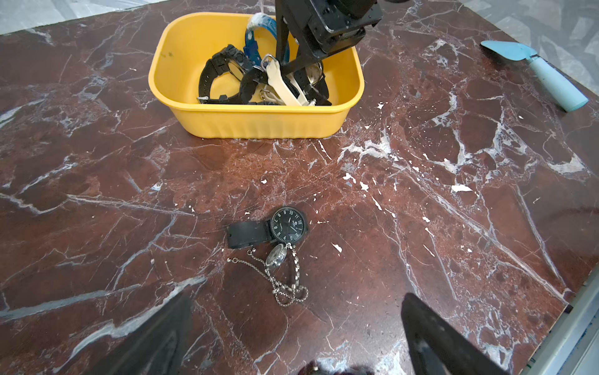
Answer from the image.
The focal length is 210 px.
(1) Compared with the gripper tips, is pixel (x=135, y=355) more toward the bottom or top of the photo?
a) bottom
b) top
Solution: a)
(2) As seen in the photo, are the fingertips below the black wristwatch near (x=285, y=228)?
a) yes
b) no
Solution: a)
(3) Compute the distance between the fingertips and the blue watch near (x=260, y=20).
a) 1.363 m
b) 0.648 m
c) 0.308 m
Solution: c)
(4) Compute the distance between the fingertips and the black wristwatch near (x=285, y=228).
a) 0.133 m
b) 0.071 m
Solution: a)
